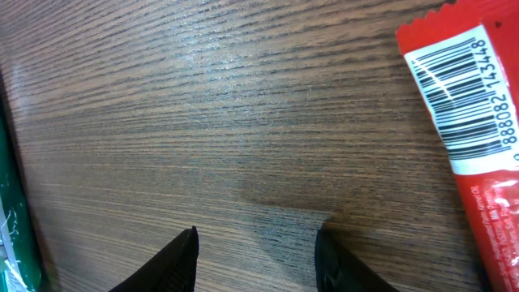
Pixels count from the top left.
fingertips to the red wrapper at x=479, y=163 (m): 0.069
